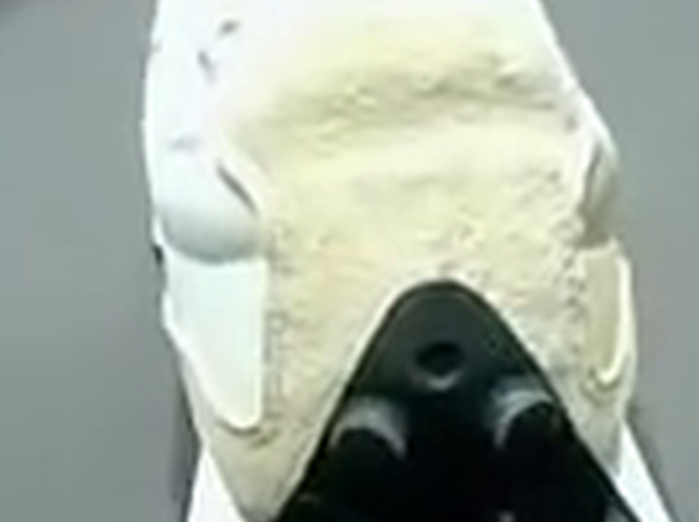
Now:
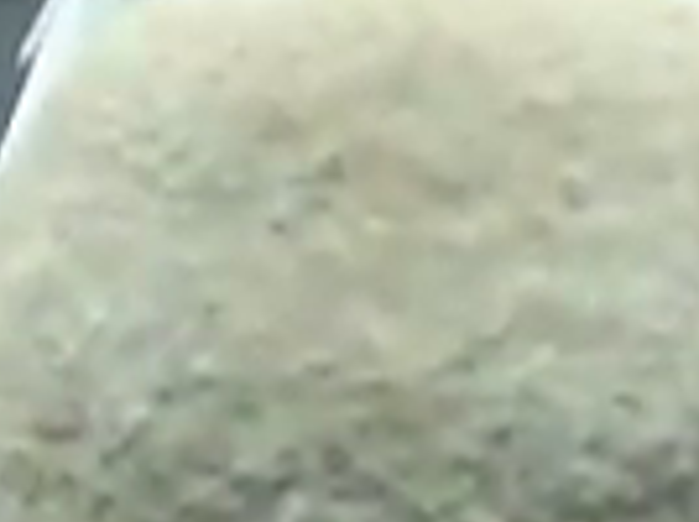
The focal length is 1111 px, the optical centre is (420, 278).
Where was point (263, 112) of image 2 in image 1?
[310, 21]
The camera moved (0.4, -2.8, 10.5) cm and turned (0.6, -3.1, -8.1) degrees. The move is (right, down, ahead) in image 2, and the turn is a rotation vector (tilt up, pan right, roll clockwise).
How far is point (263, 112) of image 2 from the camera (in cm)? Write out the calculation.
Same point in image 1: (310, 21)
Lens distortion: small
Without the rotation = (310, 21) rotated by (-0.6, 3.1, 8.1) degrees = (407, 25)
Parallax in x = 407 − 263 = 144 px
Pixels from centre = 407 − 420 = -13 px
Depth = (focal length × move right − pixels from centre × move ahead) / parallax = (1111 × 0.4 − (-13) × 10.5) / 144 = (444.4 − (-136.5)) / 144 = 580.9 / 144 = 4.0 cm
